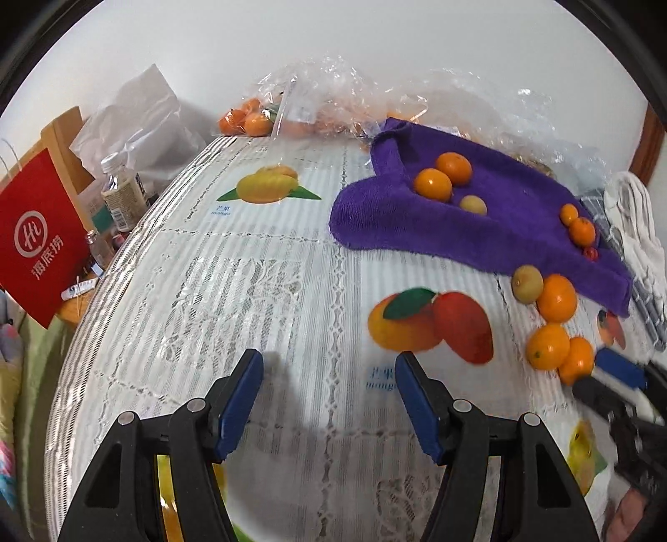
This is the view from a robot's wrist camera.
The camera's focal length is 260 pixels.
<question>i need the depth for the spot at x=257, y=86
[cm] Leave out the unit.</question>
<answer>25.5</answer>
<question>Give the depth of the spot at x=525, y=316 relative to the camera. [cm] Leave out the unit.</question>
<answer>14.9</answer>
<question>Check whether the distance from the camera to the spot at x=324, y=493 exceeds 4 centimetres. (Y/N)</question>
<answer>Y</answer>
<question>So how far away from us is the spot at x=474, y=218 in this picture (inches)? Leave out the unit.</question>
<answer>5.9</answer>
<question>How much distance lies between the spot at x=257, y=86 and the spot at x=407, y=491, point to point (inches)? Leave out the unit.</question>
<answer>16.7</answer>
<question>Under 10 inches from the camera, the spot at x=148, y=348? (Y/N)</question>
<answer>Y</answer>
